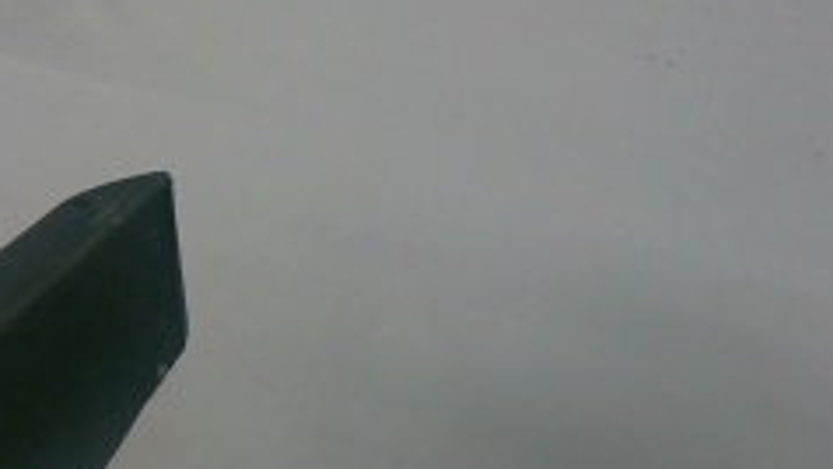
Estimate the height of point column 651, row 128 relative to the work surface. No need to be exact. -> 0.00 m.
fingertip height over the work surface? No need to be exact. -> 0.06 m.
